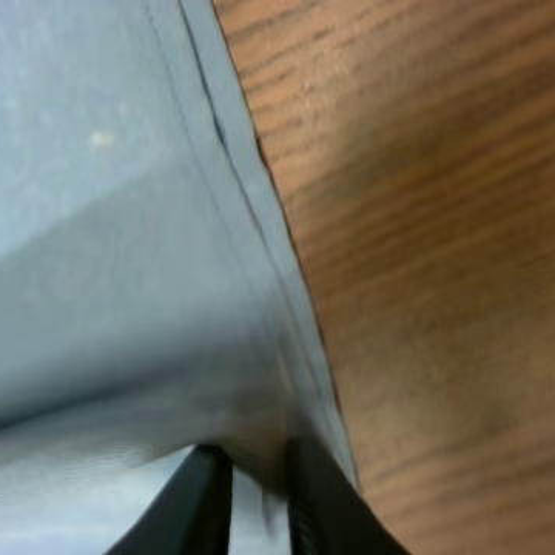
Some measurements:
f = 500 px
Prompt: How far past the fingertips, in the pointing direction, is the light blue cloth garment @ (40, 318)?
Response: 3.1in.

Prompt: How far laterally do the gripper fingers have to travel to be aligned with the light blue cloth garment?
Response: Left by 3.0in.

